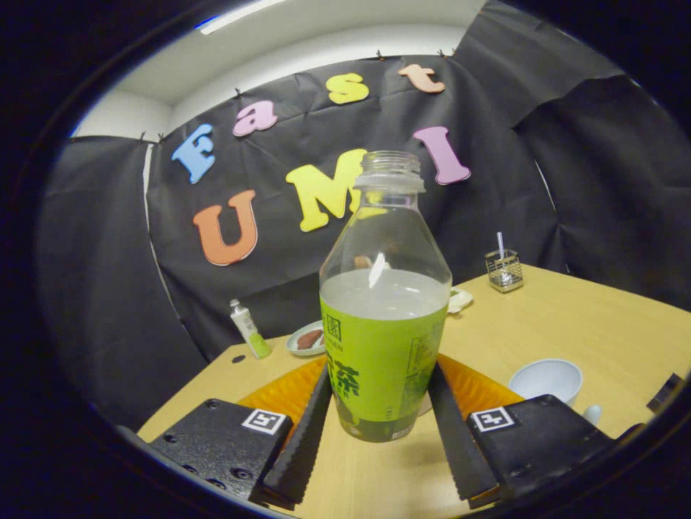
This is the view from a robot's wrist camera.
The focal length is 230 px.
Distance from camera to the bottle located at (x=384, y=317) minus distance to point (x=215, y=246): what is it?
-740 millimeters
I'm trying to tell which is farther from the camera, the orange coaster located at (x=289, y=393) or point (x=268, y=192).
Point (x=268, y=192)
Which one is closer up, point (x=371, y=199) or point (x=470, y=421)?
Point (x=470, y=421)
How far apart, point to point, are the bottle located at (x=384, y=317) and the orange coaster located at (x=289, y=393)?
68 millimeters
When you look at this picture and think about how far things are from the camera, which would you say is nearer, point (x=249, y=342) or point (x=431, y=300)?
Point (x=431, y=300)
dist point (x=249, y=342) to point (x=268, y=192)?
607 millimeters
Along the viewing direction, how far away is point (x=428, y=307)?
88 millimeters
